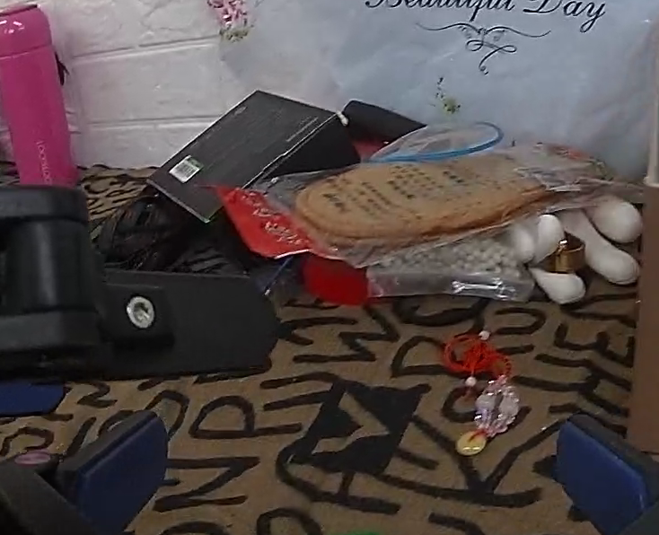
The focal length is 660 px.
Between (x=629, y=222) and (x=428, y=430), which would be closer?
(x=428, y=430)

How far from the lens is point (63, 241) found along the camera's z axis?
0.091 metres

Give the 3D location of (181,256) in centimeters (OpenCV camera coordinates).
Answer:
(-10.2, -0.8, 45.8)

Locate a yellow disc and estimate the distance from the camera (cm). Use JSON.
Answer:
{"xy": [471, 442], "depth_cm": 26.2}

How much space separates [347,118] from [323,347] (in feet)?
0.733

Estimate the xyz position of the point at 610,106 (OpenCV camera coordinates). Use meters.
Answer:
(0.193, -0.111, 0.424)

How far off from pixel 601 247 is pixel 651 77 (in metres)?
0.146

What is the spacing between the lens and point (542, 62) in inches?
17.05

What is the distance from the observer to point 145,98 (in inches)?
25.06

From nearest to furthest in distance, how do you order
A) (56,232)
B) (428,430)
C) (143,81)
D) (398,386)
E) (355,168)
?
(56,232) → (428,430) → (398,386) → (355,168) → (143,81)

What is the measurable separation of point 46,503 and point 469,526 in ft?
0.600

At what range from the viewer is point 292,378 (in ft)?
1.062

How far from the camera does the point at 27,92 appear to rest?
1.986 ft

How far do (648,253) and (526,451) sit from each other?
0.319 ft

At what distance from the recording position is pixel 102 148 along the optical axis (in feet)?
2.277

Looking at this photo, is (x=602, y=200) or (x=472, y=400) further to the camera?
(x=602, y=200)

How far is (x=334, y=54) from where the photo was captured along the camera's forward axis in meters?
0.511

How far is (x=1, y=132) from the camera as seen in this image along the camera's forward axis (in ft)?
2.362
